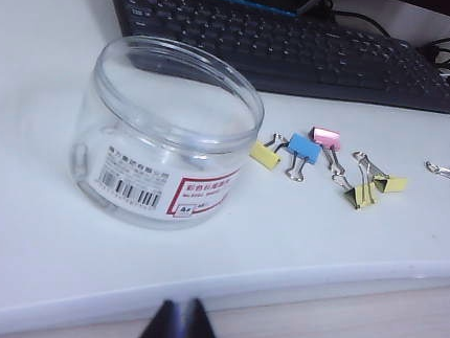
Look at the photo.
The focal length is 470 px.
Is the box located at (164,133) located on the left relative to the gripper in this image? yes
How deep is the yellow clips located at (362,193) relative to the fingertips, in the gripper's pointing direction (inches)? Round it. 9 inches
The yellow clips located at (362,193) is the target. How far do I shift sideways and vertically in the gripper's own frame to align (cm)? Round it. 11 centimetres to the right; 14 centimetres down
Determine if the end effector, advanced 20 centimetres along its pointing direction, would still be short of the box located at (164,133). no
